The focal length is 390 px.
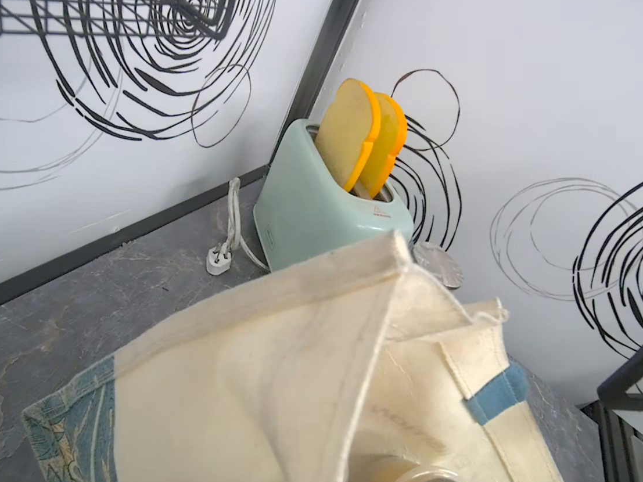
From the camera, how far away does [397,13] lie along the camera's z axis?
657 millimetres

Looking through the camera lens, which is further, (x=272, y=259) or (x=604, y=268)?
(x=604, y=268)

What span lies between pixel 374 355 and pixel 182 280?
427 millimetres

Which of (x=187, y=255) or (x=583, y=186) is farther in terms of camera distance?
(x=583, y=186)

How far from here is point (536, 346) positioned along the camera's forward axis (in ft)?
2.371

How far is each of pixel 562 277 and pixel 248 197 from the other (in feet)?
1.752

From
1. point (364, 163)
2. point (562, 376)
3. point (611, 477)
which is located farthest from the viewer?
point (562, 376)

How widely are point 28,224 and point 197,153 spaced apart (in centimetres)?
24.5

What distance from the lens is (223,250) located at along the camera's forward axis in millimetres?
520

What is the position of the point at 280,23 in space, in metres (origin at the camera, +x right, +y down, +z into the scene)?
(-0.061, -0.282, 0.581)

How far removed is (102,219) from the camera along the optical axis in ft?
1.542

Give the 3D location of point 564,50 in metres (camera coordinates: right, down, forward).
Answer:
(0.325, -0.236, 0.580)

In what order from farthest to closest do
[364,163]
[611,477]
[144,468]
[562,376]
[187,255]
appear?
[562,376], [611,477], [187,255], [364,163], [144,468]

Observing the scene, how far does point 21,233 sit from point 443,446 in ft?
1.433

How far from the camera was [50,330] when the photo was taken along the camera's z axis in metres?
0.355

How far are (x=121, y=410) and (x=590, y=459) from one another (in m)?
0.708

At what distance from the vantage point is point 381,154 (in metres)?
0.474

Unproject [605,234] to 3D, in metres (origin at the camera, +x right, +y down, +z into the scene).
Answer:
(0.429, -0.004, 0.626)

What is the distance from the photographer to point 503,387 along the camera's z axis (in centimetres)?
25.8

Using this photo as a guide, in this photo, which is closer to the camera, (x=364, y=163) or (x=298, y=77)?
(x=364, y=163)

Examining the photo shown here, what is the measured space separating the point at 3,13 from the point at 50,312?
238 millimetres

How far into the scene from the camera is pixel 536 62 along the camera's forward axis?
1.960ft

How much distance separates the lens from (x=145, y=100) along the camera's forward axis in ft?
1.455
